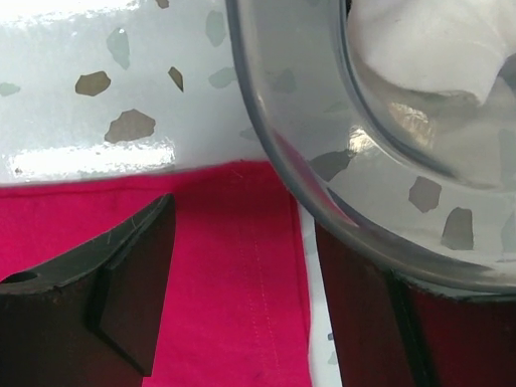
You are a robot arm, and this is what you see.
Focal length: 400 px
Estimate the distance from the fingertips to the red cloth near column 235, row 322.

6.6 cm

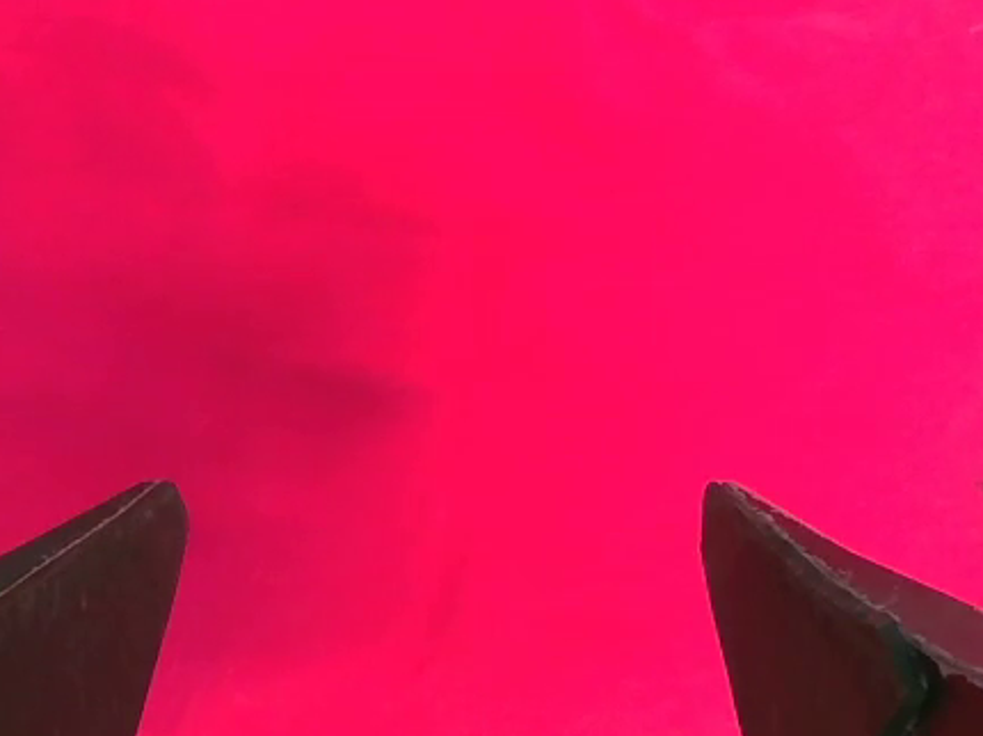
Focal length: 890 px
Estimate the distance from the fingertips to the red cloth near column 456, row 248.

8.7 cm

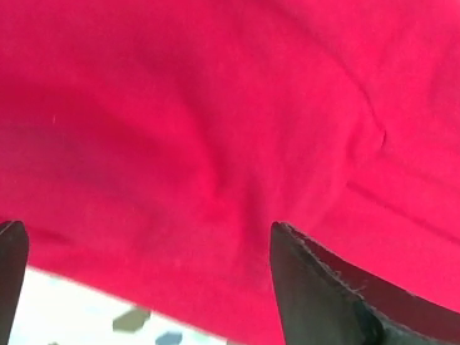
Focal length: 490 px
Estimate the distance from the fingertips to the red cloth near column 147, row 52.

9.6 cm

